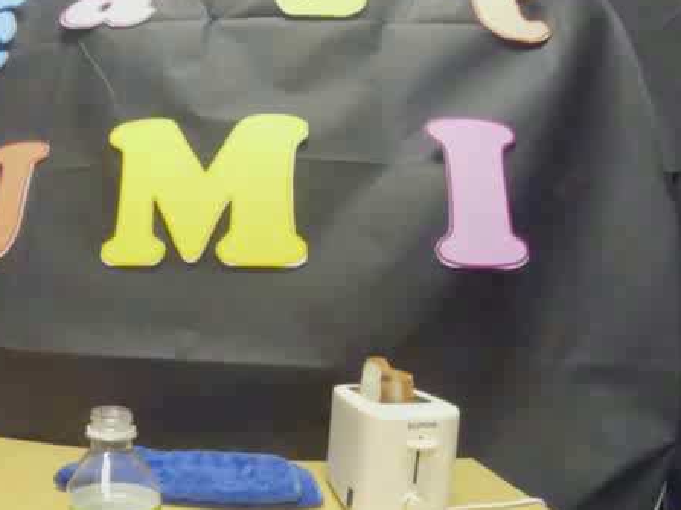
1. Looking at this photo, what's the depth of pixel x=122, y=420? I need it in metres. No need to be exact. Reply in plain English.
Relative to the camera, pixel x=122, y=420 sits at a depth of 0.26 metres.
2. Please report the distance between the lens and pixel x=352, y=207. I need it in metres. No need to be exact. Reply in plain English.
Pixel x=352, y=207 appears at a camera distance of 0.83 metres.
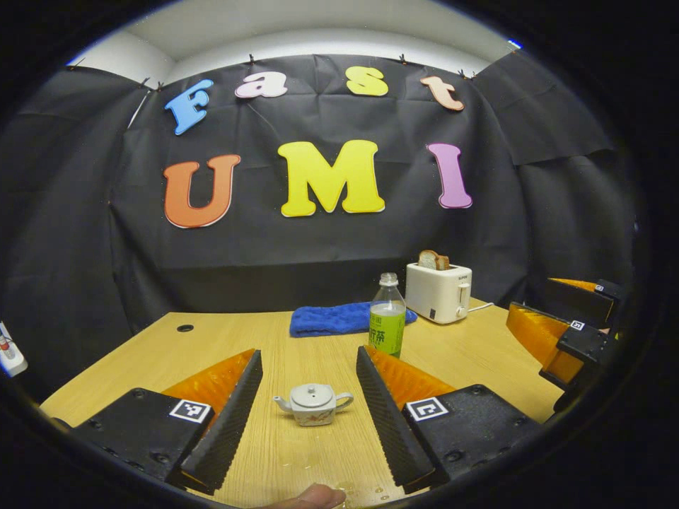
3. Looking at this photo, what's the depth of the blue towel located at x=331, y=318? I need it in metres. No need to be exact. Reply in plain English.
Relative to the camera, the blue towel located at x=331, y=318 sits at a depth of 0.58 metres.
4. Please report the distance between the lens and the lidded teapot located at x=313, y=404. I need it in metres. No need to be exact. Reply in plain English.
The lidded teapot located at x=313, y=404 appears at a camera distance of 0.21 metres.
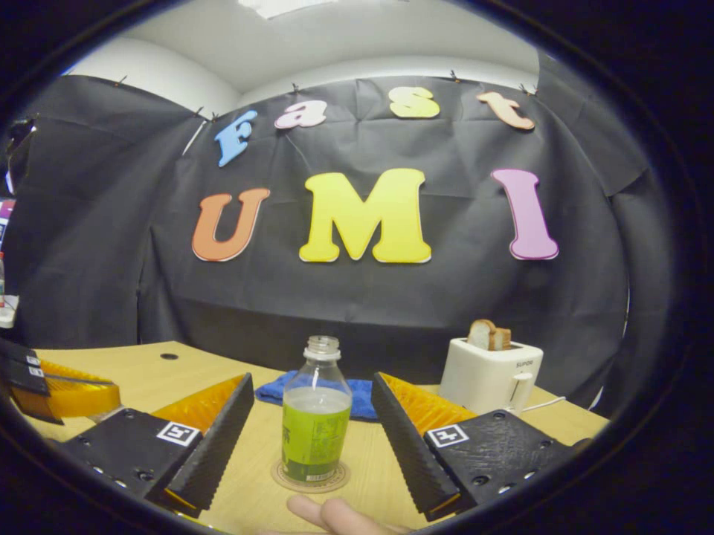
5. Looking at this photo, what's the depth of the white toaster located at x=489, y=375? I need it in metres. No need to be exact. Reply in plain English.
Relative to the camera, the white toaster located at x=489, y=375 sits at a depth of 0.29 metres.
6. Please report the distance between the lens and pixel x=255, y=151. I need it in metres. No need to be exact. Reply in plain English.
Pixel x=255, y=151 appears at a camera distance of 0.84 metres.
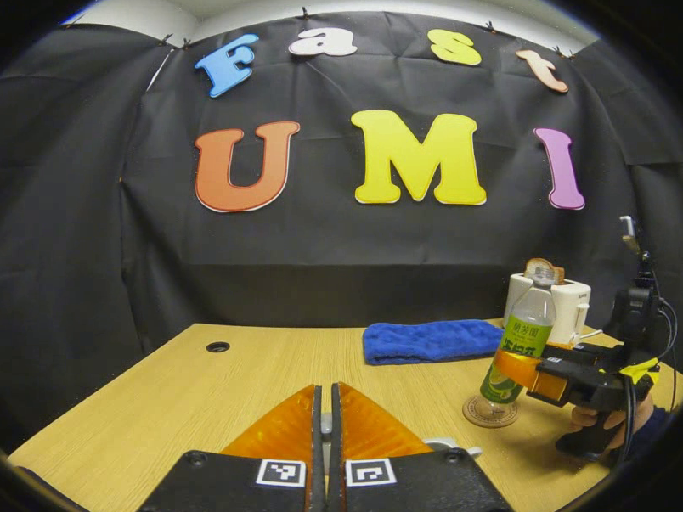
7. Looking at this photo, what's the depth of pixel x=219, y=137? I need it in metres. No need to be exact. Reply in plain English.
Relative to the camera, pixel x=219, y=137 sits at a depth of 0.66 metres.
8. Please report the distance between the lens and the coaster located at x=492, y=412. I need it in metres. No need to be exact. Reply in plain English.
The coaster located at x=492, y=412 appears at a camera distance of 0.27 metres.
